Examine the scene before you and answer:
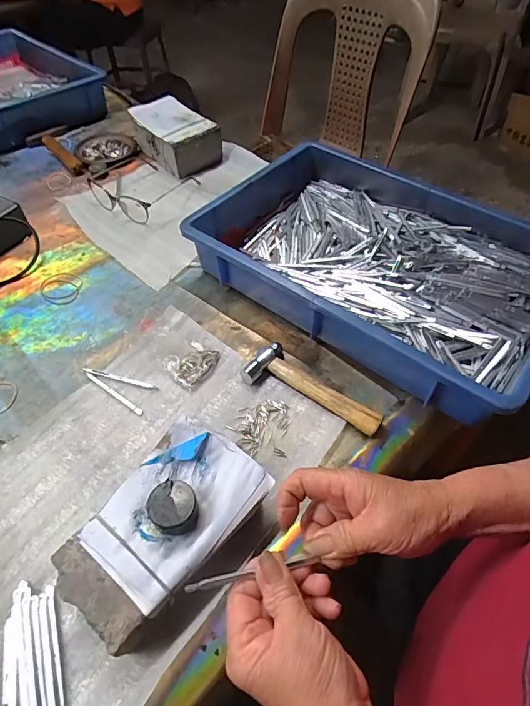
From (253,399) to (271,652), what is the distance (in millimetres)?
251

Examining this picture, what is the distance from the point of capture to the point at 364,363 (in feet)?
1.583

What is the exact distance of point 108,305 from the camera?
54.8 cm

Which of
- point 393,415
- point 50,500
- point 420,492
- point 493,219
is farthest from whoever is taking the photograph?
point 493,219

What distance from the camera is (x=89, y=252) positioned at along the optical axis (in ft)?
2.006

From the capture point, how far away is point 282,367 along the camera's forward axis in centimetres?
47.4

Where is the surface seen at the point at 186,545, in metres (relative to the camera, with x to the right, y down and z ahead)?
(-0.062, 0.152, 0.332)

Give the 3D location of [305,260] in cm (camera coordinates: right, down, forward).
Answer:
(5.5, -12.5, 56.8)

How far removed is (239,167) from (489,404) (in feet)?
1.858

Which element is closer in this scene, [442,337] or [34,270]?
[442,337]

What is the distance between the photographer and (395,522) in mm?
271

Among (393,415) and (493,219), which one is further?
(493,219)

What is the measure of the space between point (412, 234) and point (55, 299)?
478mm

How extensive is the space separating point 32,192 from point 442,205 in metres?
0.639

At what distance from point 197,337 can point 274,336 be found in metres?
0.093

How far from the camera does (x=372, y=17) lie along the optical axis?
2.676ft

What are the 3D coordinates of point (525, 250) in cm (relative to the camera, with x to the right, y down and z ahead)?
(32.5, -12.8, 52.6)

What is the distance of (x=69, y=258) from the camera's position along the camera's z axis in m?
0.603

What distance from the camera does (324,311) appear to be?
1.465 ft

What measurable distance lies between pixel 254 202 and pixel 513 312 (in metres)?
0.364

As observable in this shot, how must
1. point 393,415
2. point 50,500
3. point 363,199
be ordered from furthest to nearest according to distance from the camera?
point 363,199 → point 393,415 → point 50,500

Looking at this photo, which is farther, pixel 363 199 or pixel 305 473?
pixel 363 199

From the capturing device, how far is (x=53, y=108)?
766mm
